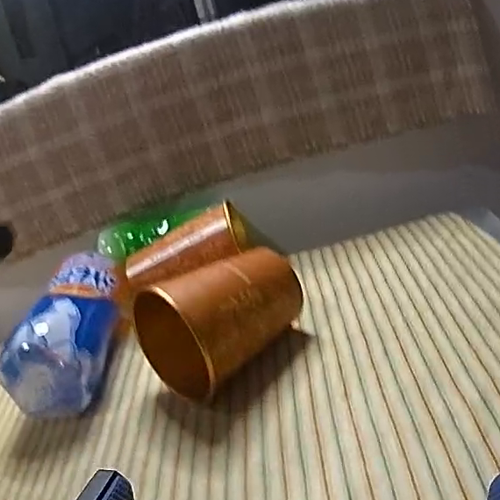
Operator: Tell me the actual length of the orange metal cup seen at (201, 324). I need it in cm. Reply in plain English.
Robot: The longest measurement of the orange metal cup seen at (201, 324) is around 10.3 centimetres.
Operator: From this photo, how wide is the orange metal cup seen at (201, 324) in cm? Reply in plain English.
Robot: A grasp on the orange metal cup seen at (201, 324) requires a jaw opening of about 5.7 centimetres.
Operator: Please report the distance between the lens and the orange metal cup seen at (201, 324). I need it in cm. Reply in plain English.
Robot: From the viewpoint of this photo, the orange metal cup seen at (201, 324) is 27.0 centimetres away.
